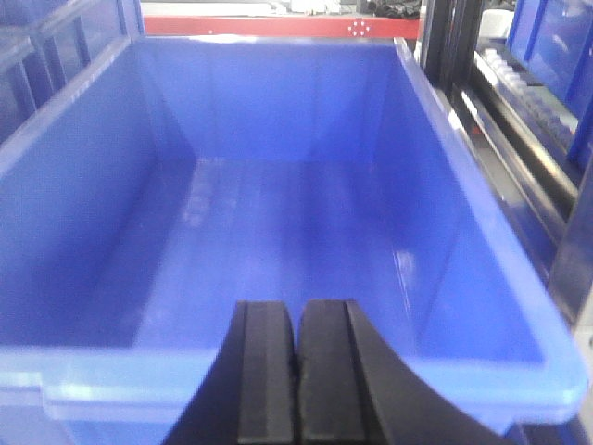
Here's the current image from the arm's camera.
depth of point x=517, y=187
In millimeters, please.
Looks like 638 millimetres.
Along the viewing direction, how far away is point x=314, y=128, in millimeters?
Somewhere near 634 millimetres.
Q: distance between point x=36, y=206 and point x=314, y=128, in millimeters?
371 millimetres or so.
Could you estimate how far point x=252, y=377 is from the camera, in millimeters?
It's about 83 millimetres away.
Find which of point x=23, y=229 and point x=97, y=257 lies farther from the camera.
Point x=97, y=257 is farther.
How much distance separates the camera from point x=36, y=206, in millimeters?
That's 363 millimetres.
